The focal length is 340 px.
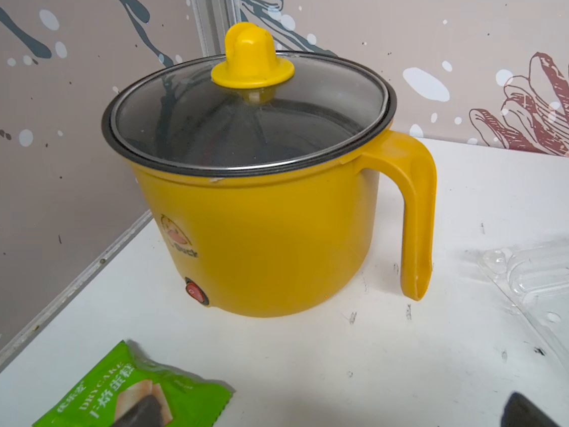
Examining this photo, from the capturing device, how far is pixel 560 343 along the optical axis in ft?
0.645

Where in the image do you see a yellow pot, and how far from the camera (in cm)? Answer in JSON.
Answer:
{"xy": [267, 235], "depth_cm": 17.9}

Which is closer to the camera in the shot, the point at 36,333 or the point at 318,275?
the point at 318,275

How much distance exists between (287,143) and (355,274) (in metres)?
0.133

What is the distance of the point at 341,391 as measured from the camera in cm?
19.5

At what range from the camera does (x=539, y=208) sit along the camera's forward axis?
29.3 centimetres

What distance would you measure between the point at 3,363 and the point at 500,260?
0.403 meters

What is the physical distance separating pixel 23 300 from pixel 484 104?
51.6cm

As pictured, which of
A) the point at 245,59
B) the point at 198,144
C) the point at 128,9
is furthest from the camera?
the point at 128,9

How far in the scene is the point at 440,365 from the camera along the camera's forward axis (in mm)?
198

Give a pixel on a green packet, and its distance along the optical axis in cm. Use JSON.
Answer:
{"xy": [186, 415], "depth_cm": 18.9}

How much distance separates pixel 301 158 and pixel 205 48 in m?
0.374

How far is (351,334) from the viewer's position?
0.221 metres

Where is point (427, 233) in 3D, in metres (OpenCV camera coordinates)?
(0.081, 0.011, 0.182)

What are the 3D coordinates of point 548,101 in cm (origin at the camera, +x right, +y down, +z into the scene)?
(31.9, -12.7, 36.9)

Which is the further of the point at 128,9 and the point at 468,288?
the point at 128,9

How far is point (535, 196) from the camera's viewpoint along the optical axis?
305 mm

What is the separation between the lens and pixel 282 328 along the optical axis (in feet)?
0.759

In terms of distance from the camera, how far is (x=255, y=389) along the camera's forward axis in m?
0.204
